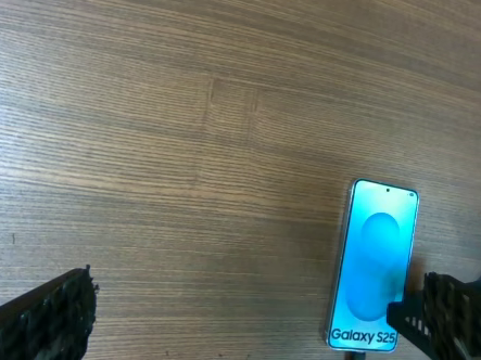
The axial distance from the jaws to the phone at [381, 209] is 0.191 meters.
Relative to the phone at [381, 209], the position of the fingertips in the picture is lower.
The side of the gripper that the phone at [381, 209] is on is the right.
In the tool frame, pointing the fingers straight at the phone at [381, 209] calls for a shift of 0.103 meters right and 0.099 meters down.
